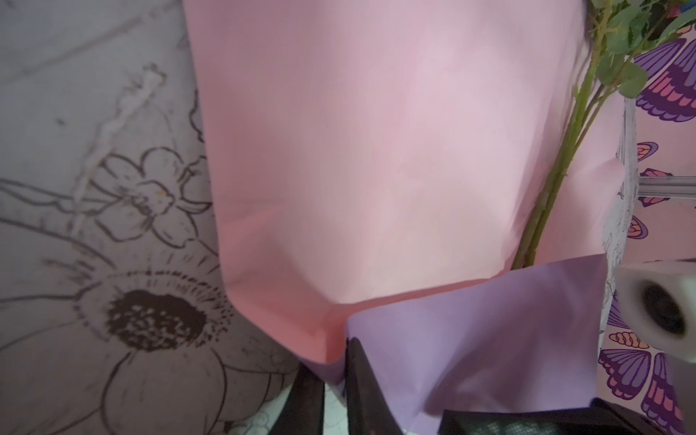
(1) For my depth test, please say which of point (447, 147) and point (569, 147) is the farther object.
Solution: point (569, 147)
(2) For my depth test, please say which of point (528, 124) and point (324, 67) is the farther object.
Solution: point (528, 124)
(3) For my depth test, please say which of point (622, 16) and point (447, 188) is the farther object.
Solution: point (622, 16)
